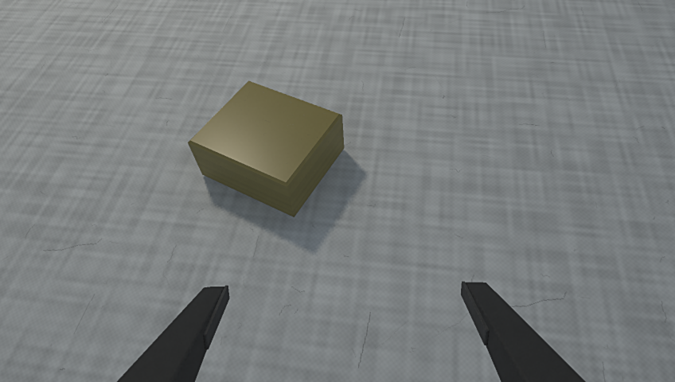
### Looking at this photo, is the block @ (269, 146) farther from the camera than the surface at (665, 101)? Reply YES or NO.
NO

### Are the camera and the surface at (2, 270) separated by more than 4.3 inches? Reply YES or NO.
YES

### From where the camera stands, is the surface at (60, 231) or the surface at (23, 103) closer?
surface at (60, 231)

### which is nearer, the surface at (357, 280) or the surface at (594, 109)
surface at (357, 280)

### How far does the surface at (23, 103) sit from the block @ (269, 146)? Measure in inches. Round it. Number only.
8

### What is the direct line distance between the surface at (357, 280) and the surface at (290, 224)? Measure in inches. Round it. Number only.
2

